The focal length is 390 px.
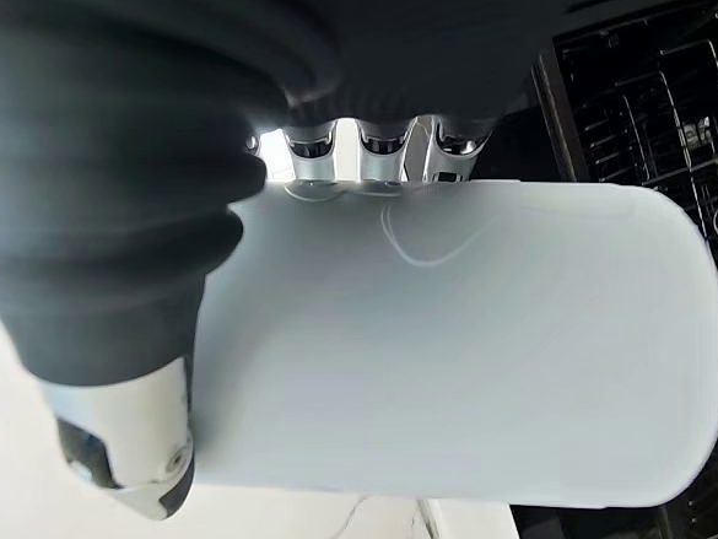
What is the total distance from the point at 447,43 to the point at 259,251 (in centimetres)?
6.2

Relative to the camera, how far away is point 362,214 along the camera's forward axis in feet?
0.34

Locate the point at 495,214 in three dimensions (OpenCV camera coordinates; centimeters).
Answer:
(3.4, -1.4, 10.0)

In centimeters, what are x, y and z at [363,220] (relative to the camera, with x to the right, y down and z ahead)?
(0.1, -1.3, 10.2)

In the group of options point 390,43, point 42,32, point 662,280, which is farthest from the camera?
point 662,280

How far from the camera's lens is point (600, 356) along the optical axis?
0.316 ft

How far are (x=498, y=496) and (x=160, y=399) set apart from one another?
88 mm

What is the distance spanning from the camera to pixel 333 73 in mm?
68

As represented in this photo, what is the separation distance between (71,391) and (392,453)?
0.07 meters

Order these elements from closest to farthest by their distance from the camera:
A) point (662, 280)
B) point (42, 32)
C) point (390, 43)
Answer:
point (42, 32) < point (390, 43) < point (662, 280)

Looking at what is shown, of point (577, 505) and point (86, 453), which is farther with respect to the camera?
point (577, 505)

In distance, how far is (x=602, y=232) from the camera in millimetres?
93

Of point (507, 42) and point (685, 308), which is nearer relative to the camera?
point (507, 42)

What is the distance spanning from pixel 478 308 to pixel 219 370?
0.07 m

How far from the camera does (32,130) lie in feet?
0.14

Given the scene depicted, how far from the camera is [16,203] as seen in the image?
0.04m

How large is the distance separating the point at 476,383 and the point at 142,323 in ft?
0.24

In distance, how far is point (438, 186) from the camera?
106 millimetres

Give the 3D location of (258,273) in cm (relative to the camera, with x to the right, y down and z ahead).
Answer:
(-2.6, 0.1, 9.8)

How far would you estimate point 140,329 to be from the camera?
0.198ft

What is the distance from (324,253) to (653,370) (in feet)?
0.28

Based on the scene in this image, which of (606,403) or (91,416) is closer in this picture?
(91,416)

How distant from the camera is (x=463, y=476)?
100 millimetres
